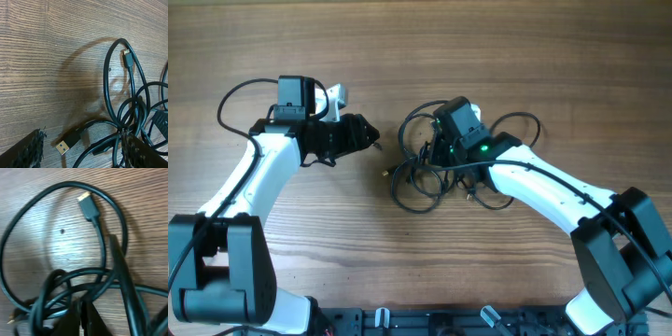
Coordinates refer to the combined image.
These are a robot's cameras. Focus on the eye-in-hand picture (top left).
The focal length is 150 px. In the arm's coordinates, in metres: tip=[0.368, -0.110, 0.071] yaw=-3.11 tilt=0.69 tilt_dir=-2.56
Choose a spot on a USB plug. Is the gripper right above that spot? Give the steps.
USB plug: pixel (64, 146)
Spot straight below the gripper: (39, 107)
Error right in the image ~ 0.028 m
Error up in the image ~ -0.053 m
Image right, in the arm's axes = (cos(yaw), sin(yaw)) = (cos(-3.11), sin(-3.11)) = (-1.000, -0.032)
Image up, in the arm's axes = (-sin(yaw), cos(yaw)) = (0.032, -1.000)
Move = error right * image right + error up * image up = 0.028 * (-1.000, -0.032) + (-0.053) * (0.032, -1.000) = (-0.030, 0.052) m
Goal = tip + move = (0.368, -0.110) + (-0.030, 0.052) = (0.338, -0.058) m
Length of the move = sqrt((-0.030)**2 + 0.052**2) = 0.060 m
Lined up (within 0.02 m)? 0.060 >= 0.02, so no
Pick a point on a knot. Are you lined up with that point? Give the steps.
Knot: pixel (131, 112)
Spot straight below the gripper: (39, 107)
Error right in the image ~ 0.132 m
Error up in the image ~ -0.023 m
Image right, in the arm's axes = (cos(yaw), sin(yaw)) = (cos(-3.11), sin(-3.11)) = (-1.000, -0.032)
Image up, in the arm's axes = (-sin(yaw), cos(yaw)) = (0.032, -1.000)
Move = error right * image right + error up * image up = 0.132 * (-1.000, -0.032) + (-0.023) * (0.032, -1.000) = (-0.133, 0.019) m
Goal = tip + move = (0.368, -0.110) + (-0.133, 0.019) = (0.235, -0.091) m
Length of the move = sqrt((-0.133)**2 + 0.019**2) = 0.134 m
Lined up (within 0.02 m)? 0.134 >= 0.02, so no
